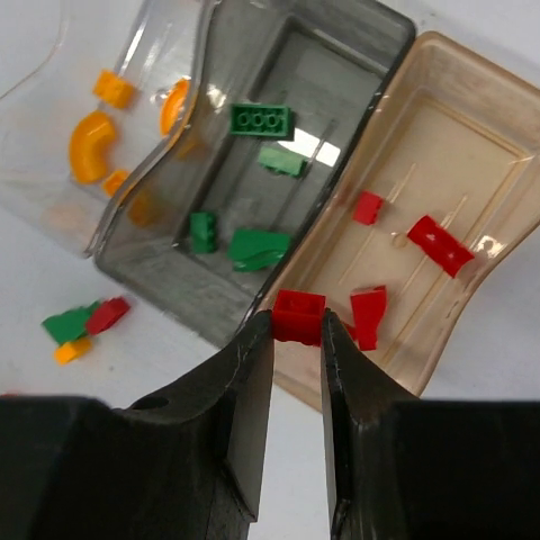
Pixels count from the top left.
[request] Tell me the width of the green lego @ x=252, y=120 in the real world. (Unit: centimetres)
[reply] ~1.6cm
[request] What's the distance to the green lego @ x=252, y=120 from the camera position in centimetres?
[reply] ~23.6cm
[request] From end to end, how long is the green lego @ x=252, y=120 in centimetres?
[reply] ~3.5cm
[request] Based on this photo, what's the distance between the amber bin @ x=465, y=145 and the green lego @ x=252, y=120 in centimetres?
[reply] ~11.3cm
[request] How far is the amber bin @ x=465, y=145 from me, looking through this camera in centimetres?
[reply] ~23.1cm
